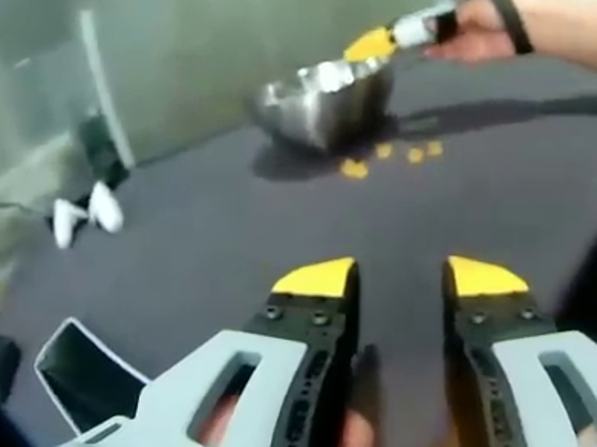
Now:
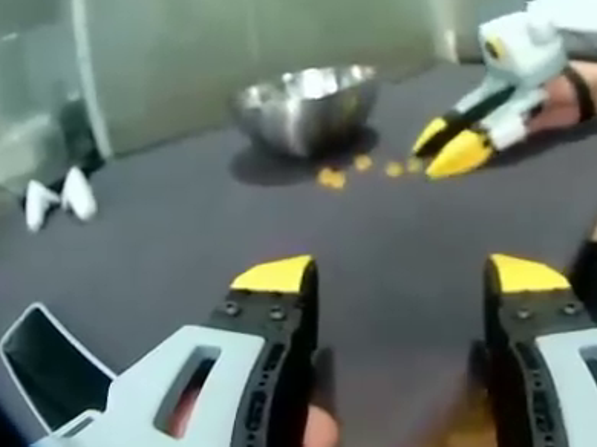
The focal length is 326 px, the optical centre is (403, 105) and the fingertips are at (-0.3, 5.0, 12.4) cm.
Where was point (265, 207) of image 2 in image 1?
[291, 204]
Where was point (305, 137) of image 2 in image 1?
[324, 129]
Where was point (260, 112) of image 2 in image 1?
[279, 109]
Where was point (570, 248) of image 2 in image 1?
[591, 226]
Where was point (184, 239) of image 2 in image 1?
[213, 243]
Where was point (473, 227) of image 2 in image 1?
[497, 207]
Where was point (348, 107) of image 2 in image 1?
[365, 97]
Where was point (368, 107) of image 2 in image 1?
[385, 95]
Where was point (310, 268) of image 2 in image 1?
[352, 271]
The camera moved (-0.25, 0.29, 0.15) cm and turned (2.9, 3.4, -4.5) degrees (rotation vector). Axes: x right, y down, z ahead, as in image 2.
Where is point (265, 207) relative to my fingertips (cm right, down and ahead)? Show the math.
In image 1: (291, 204)
Lens distortion: too large to triangulate
Estimated depth ≈ 28.0 cm
Right of the camera ≈ -13.1 cm
Down from the camera ≈ 9.7 cm
From the fingertips = (right, down, depth) - fingertips = (-13.1, 9.7, 28.0) - (-0.3, 5.0, 12.4) = (-12.8, 4.7, 15.6) cm
Between the fingers? no
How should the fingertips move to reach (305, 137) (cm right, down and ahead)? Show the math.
In image 1: (324, 129)
Lens distortion: small
Without the rotation = (324, 129) rotated by (-2.9, -3.4, 4.5) degrees = (300, 139)
Parallax in x = 300 - 305 = -5 px, too small to triangulate
Estimated depth ≈ 33.7 cm
Right of the camera ≈ -10.5 cm
Down from the camera ≈ 3.3 cm
From the fingertips = (right, down, depth) - fingertips = (-10.5, 3.3, 33.7) - (-0.3, 5.0, 12.4) = (-10.2, -1.7, 21.3) cm
Between the fingers? no
